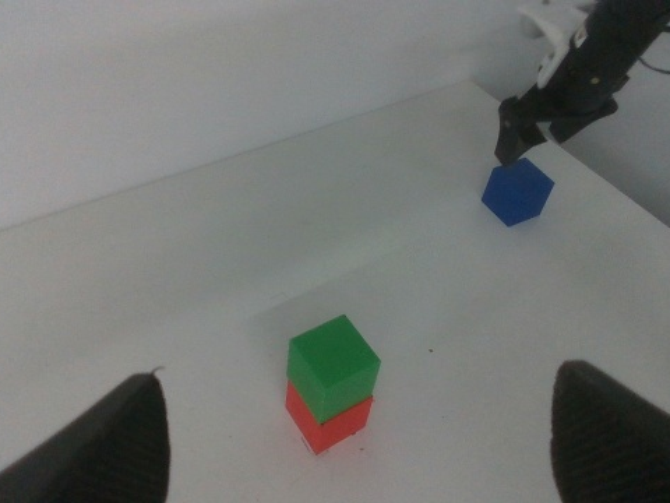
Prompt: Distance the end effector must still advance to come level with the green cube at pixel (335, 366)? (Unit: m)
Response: About 0.287 meters, forward only.

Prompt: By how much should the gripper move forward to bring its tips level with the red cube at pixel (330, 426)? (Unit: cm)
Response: Roughly 30.2 centimeters.

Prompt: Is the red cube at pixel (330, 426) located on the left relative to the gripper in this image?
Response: Yep.

